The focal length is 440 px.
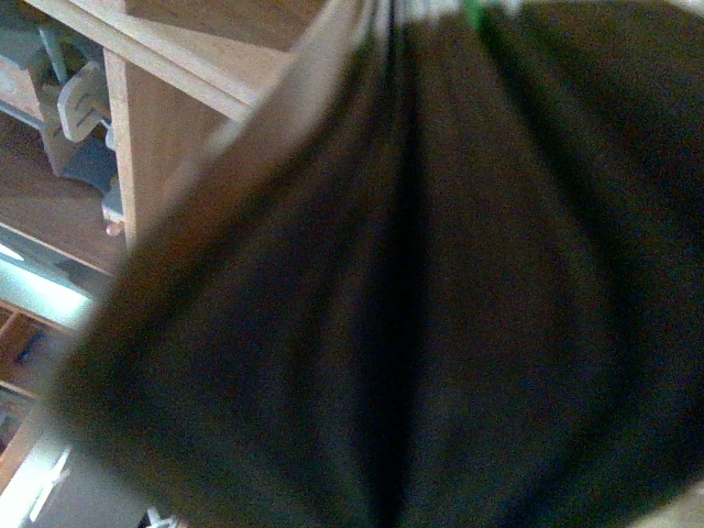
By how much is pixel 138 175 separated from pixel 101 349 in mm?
378

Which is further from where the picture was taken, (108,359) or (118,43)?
(118,43)

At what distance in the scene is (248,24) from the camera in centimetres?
29.5

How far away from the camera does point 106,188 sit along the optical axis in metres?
0.738

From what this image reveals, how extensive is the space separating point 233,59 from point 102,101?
0.311m

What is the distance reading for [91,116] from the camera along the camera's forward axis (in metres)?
0.504

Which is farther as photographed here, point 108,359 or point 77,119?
point 77,119

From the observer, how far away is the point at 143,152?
1.328 ft

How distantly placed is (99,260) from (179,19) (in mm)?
564

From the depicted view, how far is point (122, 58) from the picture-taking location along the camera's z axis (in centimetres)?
29.9

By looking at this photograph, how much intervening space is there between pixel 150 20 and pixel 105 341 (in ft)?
0.841

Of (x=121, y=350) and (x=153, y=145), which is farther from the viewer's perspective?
(x=153, y=145)

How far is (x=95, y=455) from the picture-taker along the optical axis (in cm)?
9.2

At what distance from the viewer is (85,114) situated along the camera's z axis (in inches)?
19.41

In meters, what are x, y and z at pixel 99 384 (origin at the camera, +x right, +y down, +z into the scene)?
(-0.057, 0.026, 0.098)

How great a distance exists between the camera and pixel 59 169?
725 millimetres

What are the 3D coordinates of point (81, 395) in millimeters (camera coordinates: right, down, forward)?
(-61, 29, 98)
